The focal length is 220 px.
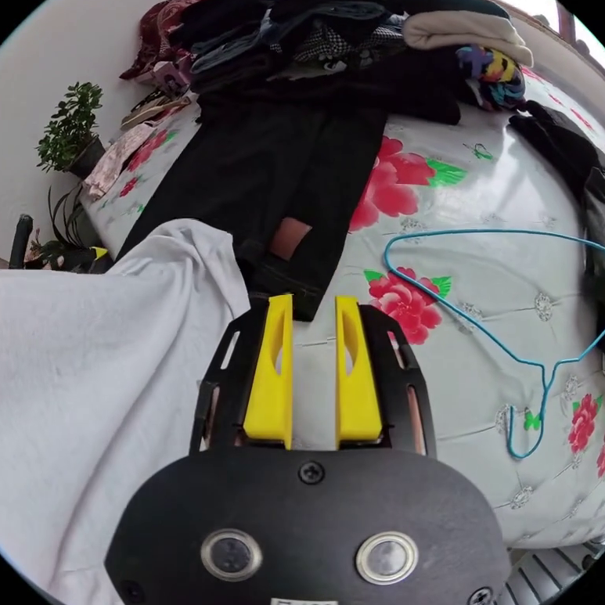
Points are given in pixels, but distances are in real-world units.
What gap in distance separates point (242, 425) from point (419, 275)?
0.217 meters

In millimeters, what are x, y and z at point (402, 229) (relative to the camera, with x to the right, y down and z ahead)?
(115, -84, 229)

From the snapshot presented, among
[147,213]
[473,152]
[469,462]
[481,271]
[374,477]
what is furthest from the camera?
[147,213]

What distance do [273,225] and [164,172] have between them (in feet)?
1.317

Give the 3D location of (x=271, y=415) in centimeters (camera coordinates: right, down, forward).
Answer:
(-1.0, 3.5, 6.4)

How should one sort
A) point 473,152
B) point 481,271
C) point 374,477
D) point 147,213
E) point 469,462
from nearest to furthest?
point 374,477 < point 469,462 < point 481,271 < point 473,152 < point 147,213

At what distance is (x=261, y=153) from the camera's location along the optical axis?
0.320 metres

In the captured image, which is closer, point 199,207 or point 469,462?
point 469,462

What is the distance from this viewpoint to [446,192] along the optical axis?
22.8 centimetres

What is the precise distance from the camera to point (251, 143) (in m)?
0.336

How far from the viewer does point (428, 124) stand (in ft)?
0.892

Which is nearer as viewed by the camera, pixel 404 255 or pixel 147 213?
pixel 404 255

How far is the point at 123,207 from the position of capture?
436 millimetres

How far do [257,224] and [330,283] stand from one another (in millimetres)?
131

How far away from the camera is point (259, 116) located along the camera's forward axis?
1.181 ft

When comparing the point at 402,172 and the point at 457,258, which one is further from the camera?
the point at 402,172

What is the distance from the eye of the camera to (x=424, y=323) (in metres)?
0.198

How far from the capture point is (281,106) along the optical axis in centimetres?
35.0

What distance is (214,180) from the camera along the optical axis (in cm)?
33.4

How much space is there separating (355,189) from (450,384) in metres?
0.251

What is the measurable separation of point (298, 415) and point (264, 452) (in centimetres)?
16.9

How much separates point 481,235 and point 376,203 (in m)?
0.136

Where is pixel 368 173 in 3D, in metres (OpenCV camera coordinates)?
(0.089, -0.175, 0.262)
